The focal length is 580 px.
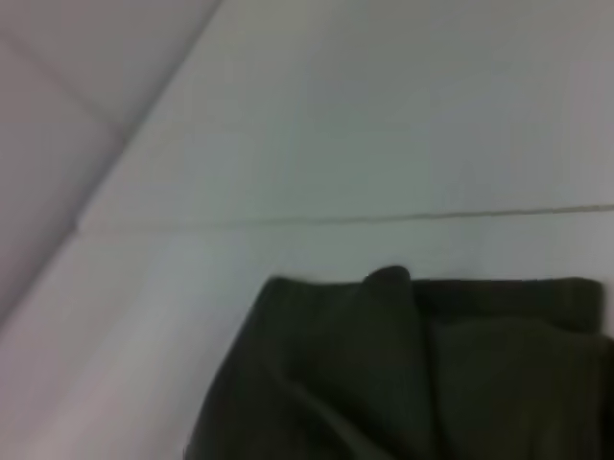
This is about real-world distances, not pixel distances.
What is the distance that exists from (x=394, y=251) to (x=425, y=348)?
88 mm

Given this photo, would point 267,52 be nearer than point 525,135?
No

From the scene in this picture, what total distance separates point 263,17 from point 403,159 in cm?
44.9

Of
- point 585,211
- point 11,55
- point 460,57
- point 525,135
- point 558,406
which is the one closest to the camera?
point 558,406

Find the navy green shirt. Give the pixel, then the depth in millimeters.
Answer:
[403, 375], 332 millimeters

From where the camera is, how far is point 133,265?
0.592 meters

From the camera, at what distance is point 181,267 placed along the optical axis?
0.543 m

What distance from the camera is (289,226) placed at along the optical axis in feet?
1.625

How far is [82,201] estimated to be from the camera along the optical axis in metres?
0.765

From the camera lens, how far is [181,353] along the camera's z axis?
467 millimetres

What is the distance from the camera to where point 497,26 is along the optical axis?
50.9cm

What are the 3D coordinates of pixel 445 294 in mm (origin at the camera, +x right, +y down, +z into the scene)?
(83, 39, 364)

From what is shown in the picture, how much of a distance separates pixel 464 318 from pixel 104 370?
1.057ft

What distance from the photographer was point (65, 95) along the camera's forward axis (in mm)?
792

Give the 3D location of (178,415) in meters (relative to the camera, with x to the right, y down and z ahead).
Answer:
(-0.098, 0.134, 0.426)

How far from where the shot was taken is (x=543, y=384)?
0.294 m

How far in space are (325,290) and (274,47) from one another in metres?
0.429

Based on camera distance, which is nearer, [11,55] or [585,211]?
[585,211]
